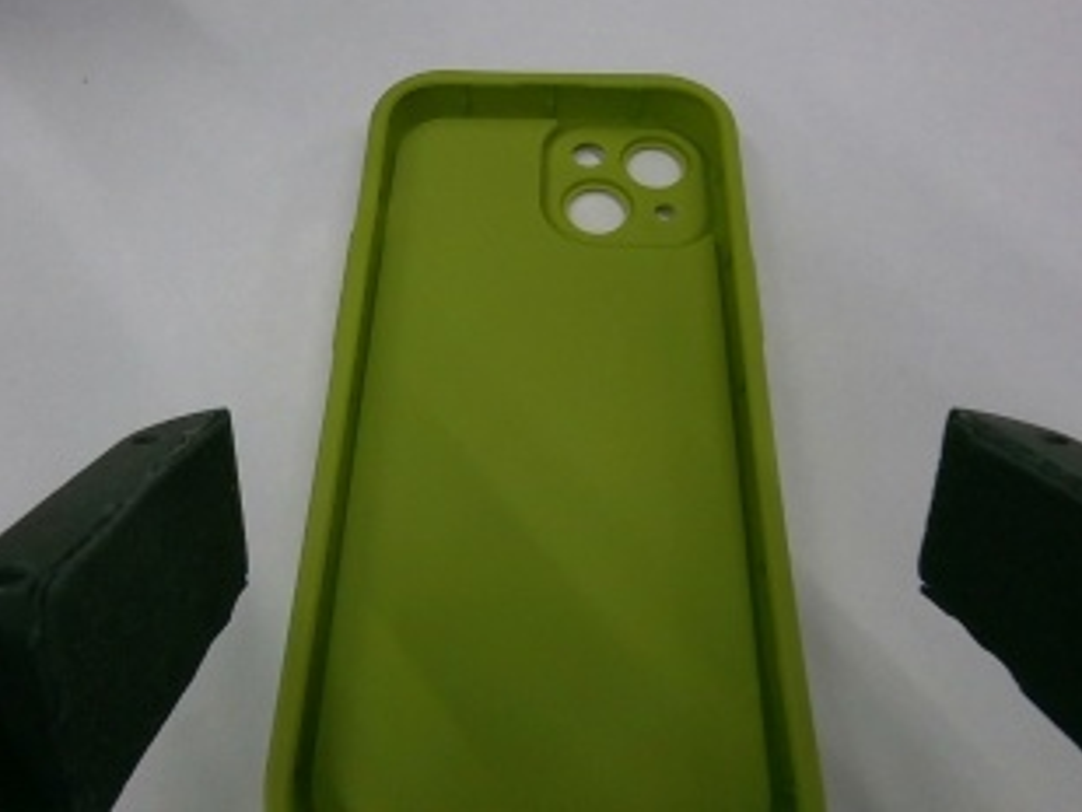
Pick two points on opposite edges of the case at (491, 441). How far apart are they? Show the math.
Real size: about 7.6 cm
Edges: (323, 441), (772, 441)
Size in pixels = 772 - 323 = 449 px
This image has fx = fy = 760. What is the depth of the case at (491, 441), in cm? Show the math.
Depth = focal length * real size / size in pixels = 760 * 7.6 / 449 = 12.9 cm
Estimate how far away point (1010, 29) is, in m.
0.187
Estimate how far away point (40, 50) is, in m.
0.187
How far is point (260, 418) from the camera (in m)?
0.141
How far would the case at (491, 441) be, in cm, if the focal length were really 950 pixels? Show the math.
Depth = focal length * real size / size in pixels = 950 * 7.6 / 449 = 16.1 cm
